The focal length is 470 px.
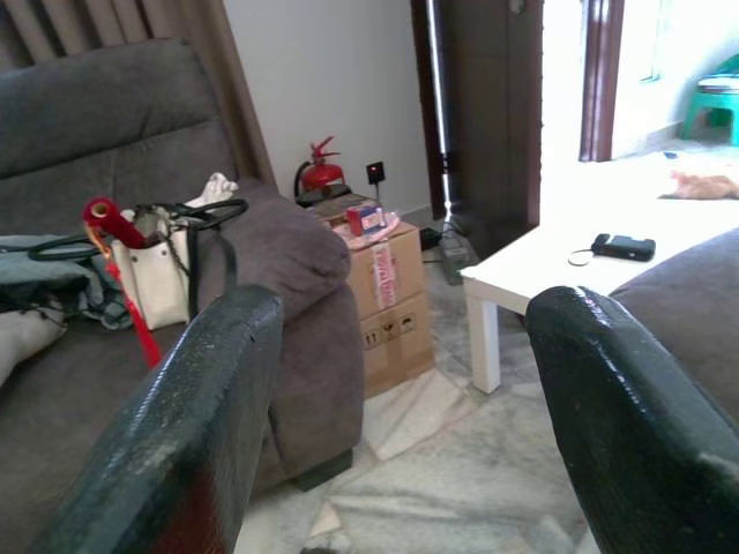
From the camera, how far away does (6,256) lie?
85.1cm

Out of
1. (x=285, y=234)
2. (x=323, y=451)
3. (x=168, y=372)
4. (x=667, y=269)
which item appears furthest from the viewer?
(x=323, y=451)

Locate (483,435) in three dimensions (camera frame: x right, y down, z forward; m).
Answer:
(0.262, 0.368, 1.090)

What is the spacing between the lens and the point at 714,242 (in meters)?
0.60

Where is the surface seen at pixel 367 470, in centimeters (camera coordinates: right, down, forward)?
(-0.8, 43.8, 106.3)

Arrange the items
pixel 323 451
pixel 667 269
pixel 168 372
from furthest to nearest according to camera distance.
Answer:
pixel 323 451
pixel 667 269
pixel 168 372

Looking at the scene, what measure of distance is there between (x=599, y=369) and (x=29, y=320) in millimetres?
960

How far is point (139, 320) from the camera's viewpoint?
69.1 centimetres

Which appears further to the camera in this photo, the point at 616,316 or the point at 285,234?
the point at 285,234

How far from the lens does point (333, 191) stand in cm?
149.7

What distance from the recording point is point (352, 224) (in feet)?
3.68

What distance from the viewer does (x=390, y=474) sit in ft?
3.42

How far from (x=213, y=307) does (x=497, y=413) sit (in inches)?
45.31

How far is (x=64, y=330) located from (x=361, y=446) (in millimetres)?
680

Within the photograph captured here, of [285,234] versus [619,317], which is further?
[285,234]

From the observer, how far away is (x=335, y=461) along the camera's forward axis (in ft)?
3.39

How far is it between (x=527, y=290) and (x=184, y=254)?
67.5cm

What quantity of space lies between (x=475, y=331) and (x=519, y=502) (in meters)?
0.37

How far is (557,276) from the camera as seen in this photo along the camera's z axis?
0.98 m

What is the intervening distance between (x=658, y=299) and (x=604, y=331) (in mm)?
528

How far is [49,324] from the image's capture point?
2.736 ft

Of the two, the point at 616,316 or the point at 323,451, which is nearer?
the point at 616,316

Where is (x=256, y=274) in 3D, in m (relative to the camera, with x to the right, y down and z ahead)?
(-0.193, -0.007, 0.785)
